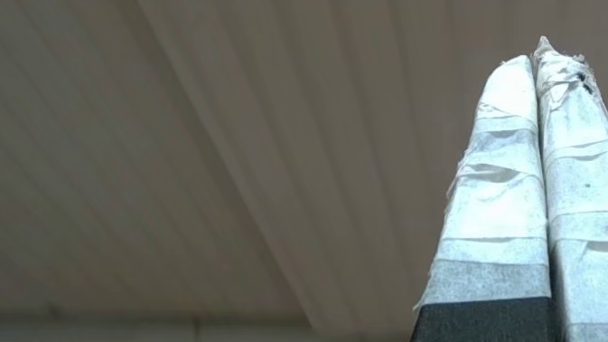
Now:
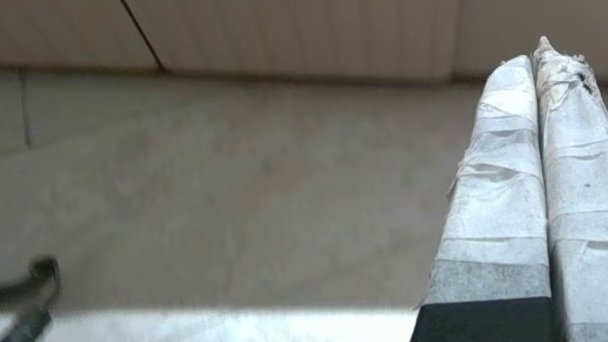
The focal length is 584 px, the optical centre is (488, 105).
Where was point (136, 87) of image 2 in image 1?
[295, 334]
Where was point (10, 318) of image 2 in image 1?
out of view
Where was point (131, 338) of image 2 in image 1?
out of view
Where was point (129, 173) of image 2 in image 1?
out of view
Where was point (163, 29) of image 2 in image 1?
[327, 285]
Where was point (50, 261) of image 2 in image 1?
out of view
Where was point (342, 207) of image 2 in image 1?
out of view
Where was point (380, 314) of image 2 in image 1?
out of view
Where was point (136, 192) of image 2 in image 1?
out of view
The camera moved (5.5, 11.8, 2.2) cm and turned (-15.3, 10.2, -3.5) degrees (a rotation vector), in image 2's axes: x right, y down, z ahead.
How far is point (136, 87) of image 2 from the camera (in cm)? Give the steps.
In image 1: (295, 334)
Lens distortion: small
Corrected for the turn = (295, 334) rotated by (15.3, -10.2, 3.5) degrees = (179, 163)
Shift in y = 163 - 87 = 76 px
Pixels from centre = 163 - 105 = 58 px
Depth = (focal length * move down - pixels from centre * move ahead) / shift = (584 * 11.8 - 58 * 2.2) / 76 = (6891.2 - 127.6) / 76 = 6763.6 / 76 = 89.0 cm
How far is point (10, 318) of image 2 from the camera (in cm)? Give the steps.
In image 1: out of view, so can't triangulate
Depth by eye ~ 67.6 cm
